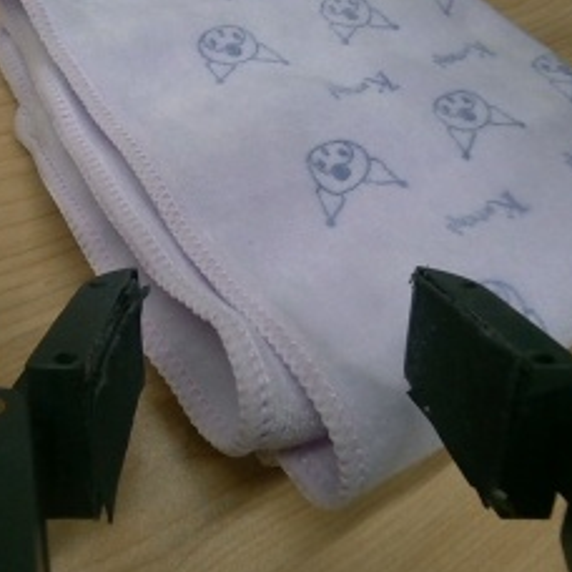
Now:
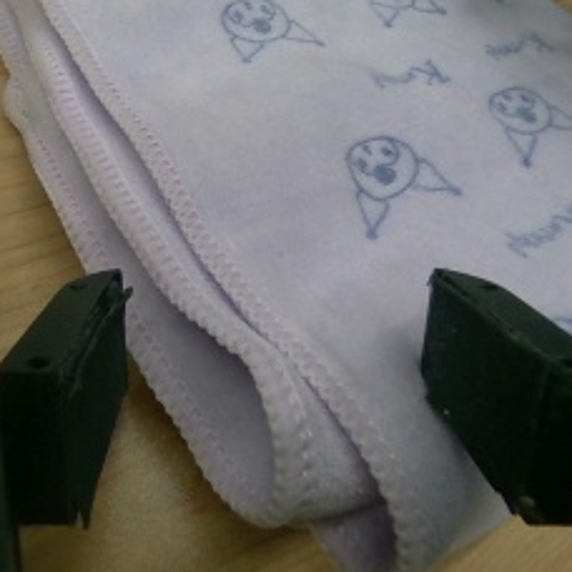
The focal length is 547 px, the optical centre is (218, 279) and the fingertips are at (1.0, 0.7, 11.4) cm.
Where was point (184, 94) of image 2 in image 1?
[167, 113]
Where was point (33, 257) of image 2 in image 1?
[46, 256]
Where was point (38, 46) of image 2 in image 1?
[42, 78]
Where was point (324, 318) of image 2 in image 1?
[288, 292]
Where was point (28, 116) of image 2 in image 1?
[36, 138]
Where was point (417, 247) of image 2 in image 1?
[369, 231]
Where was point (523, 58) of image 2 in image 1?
[466, 65]
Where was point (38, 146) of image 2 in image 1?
[46, 163]
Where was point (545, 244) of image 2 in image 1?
[479, 224]
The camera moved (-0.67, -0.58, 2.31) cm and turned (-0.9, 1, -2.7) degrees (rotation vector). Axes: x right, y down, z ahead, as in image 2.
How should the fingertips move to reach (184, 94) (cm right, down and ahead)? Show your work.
Same point in image 1: (167, 113)
Lens distortion: small
Corrected for the turn = (167, 113) rotated by (0.9, -1, 2.7) degrees = (165, 101)
Shift in x = 165 - 184 = -19 px
Pixels from centre = 165 - 218 = -53 px
Depth = (focal length * move right - pixels from centre * move ahead) / shift = (547 * (-0.67) - (-53) * 2.31) / (-19) = (-366.49 - (-122.43)) / (-19) = -244.06 / (-19) = 12.8 cm
Right of the camera = (x - centre x) * depth / focal length = (184 - 218) * 12.8 / 547 = -0.8 cm
Down from the camera = (y - centre y) * depth / focal length = (94 - 279) * 12.8 / 547 = -4.3 cm
Offset = (right, down, depth) - fingertips = (-0.8, -4.3, 12.8) - (1.0, 0.7, 11.4) = (-1.8, -5.0, 1.4) cm
Between the fingers? no
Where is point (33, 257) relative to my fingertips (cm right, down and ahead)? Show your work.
Same point in image 1: (46, 256)
Lens distortion: small
Corrected for the turn = (46, 256) rotated by (0.9, -1, 2.7) degrees = (37, 239)
Shift in y = 239 - 257 = -18 px
Pixels from centre = 239 - 279 = -40 px
Depth = (focal length * move down - pixels from centre * move ahead) / shift = (547 * (-0.58) - (-40) * 2.31) / (-18) = (-317.26 - (-92.4)) / (-18) = -224.86 / (-18) = 12.5 cm
Right of the camera = (x - centre x) * depth / focal length = (33 - 218) * 12.5 / 547 = -4.2 cm
Down from the camera = (y - centre y) * depth / focal length = (257 - 279) * 12.5 / 547 = -0.5 cm
Offset = (right, down, depth) - fingertips = (-4.2, -0.5, 12.5) - (1.0, 0.7, 11.4) = (-5.2, -1.2, 1.1) cm
Between the fingers? no
